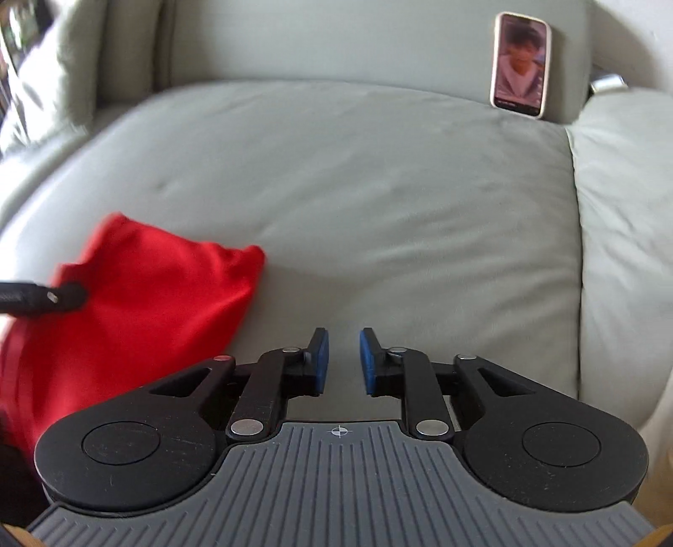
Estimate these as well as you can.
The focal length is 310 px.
camera to the red garment at <139, 295> longer than camera to the phone at <520, 62>?
(A) Yes (B) No
(B)
Does the spot at pixel <323, 403> sit beyond the 20cm mark from the camera?
(A) No (B) Yes
(A)
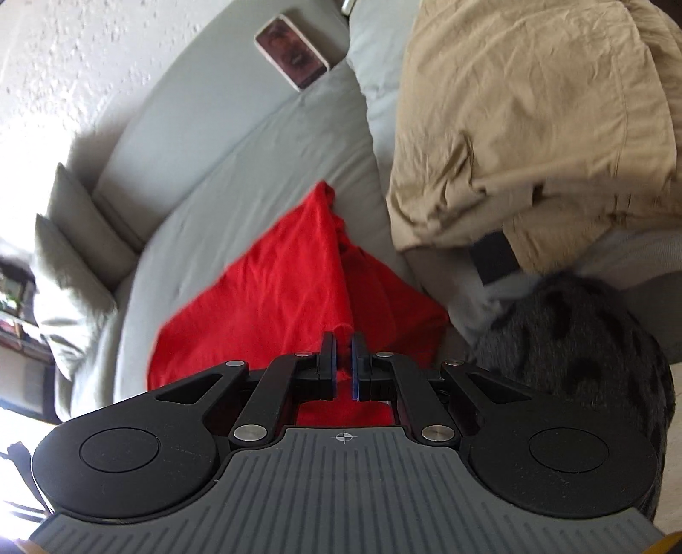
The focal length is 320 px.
camera to the tan clothes at <533, 128> longer than camera to the spot at pixel <254, 68>?
(A) No (B) Yes
(A)
Does the spot at pixel <585, 269> sit beyond the 7cm mark from the camera?
(A) Yes (B) No
(A)
